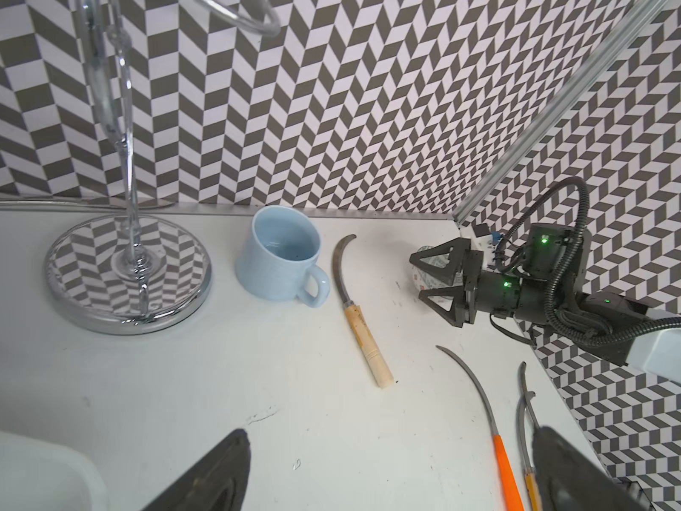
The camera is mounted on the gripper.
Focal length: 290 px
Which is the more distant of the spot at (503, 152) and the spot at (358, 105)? spot at (503, 152)
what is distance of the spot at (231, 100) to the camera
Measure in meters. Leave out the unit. 0.383
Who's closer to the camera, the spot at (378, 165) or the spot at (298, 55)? spot at (298, 55)
